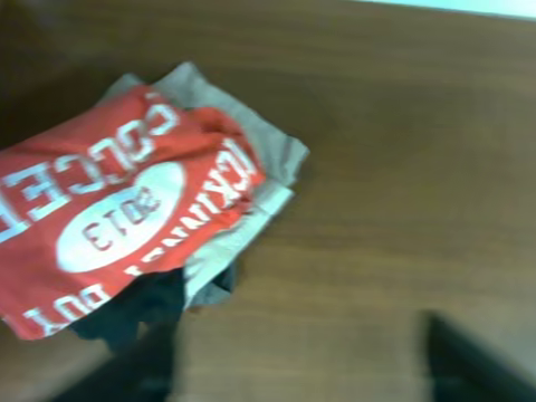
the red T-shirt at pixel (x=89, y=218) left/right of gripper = left
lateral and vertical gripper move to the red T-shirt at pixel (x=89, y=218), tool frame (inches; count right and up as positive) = -7, -3
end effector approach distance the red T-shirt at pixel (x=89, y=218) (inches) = 8
